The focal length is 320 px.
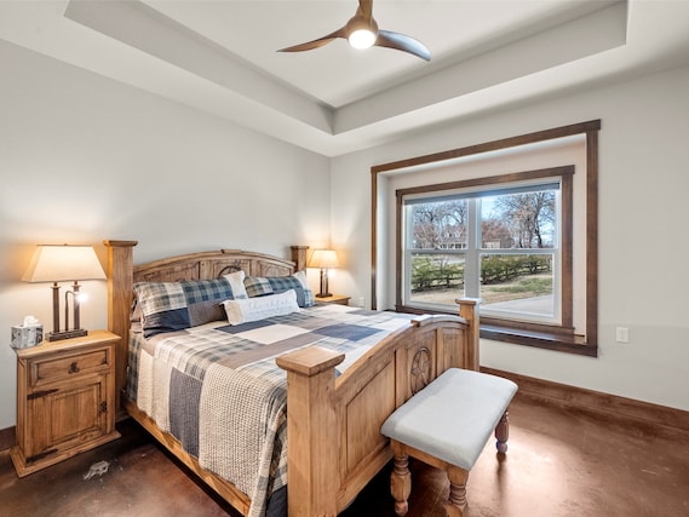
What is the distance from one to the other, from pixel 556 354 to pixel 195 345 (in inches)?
113

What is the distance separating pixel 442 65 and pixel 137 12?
2.31 metres

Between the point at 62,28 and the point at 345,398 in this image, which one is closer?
the point at 345,398

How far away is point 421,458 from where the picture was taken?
1.41 m

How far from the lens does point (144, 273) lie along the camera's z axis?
273cm

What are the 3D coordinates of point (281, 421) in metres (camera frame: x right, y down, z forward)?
(-0.25, 0.64, 1.28)

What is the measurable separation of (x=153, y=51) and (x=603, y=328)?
397cm

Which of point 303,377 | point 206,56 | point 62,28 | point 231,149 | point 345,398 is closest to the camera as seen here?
point 303,377

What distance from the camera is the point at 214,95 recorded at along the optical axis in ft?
9.28

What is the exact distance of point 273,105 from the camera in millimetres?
3045

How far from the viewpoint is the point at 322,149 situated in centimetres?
420

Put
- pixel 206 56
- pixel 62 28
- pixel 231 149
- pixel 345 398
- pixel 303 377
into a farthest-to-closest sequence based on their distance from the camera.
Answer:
pixel 231 149 > pixel 206 56 > pixel 62 28 > pixel 345 398 > pixel 303 377

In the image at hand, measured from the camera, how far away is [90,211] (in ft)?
8.22

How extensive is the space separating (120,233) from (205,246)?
0.70 m

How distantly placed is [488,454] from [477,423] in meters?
0.79

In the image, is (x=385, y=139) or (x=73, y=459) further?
(x=385, y=139)

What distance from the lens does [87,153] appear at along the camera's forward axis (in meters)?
2.49

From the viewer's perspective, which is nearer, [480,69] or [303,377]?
[303,377]

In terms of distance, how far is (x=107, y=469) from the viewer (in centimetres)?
196

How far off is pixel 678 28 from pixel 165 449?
414cm

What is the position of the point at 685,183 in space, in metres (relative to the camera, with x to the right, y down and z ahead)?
(2.44, -0.54, 2.22)

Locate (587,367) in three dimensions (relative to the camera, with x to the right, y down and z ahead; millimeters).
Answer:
(2018, 902, 2596)

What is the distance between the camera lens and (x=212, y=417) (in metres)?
1.56
